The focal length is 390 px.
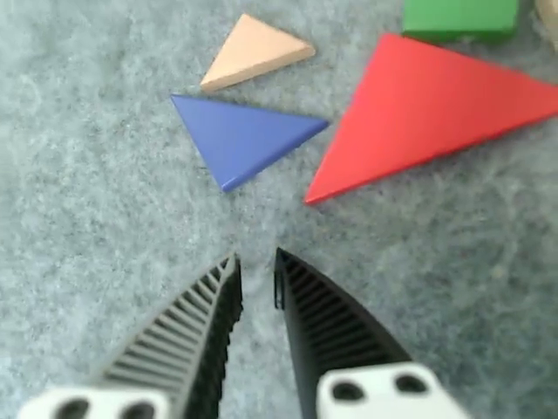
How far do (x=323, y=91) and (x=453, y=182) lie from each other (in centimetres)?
6.1

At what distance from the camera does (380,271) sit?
144 millimetres

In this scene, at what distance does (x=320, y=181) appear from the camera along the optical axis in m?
0.146

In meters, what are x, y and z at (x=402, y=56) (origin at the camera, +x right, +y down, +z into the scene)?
(0.045, -0.056, 0.142)

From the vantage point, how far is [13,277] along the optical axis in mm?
188

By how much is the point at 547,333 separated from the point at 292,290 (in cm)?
8.6

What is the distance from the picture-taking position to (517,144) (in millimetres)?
138

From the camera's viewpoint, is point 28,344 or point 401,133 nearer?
point 401,133

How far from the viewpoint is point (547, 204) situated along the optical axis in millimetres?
132

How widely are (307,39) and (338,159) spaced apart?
0.057m

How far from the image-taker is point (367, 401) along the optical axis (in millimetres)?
70

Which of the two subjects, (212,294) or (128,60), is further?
(128,60)

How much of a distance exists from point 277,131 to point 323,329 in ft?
0.278

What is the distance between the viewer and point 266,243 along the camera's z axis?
0.515ft

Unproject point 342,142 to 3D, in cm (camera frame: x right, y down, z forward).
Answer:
(2.4, -2.5, 14.5)

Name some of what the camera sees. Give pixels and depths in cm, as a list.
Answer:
- red triangle (427, 105): 13.7 cm
- blue triangle (240, 134): 15.8 cm

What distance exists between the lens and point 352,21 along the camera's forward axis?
161 mm

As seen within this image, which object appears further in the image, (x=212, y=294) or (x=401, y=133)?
(x=401, y=133)
